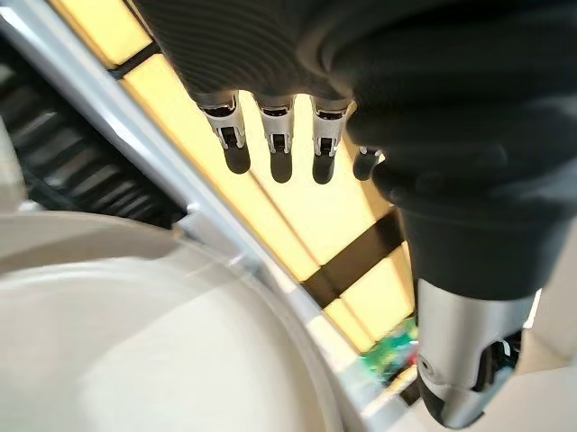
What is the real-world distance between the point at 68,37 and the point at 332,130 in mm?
244

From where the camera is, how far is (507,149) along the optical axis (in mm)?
46

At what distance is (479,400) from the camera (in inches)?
2.92

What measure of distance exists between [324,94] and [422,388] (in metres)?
0.091

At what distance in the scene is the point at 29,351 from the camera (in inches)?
5.11

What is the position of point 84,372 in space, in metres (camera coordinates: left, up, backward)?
(0.100, -0.067, -0.136)

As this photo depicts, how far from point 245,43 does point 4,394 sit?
0.169 m

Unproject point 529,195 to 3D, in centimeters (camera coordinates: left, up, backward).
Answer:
(-3.9, 0.6, -4.7)

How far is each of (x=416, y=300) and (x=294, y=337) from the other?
0.342 feet

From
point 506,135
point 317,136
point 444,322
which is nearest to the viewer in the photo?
point 506,135

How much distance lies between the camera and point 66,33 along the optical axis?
0.746 feet

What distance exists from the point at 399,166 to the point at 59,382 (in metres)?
0.170

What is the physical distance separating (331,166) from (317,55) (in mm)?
111

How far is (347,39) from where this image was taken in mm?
53

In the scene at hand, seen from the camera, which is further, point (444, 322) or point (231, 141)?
point (231, 141)

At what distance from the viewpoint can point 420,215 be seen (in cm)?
5.9

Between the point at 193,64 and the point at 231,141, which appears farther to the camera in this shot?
the point at 231,141

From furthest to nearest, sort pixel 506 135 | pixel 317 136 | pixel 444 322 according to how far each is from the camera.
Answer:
pixel 317 136
pixel 444 322
pixel 506 135

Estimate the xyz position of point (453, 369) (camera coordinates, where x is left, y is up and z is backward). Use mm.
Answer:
(-40, -35, -72)

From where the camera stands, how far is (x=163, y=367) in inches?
5.77

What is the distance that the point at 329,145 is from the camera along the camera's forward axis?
0.513 feet

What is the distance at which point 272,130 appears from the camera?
0.149 metres

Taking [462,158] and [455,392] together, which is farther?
[455,392]
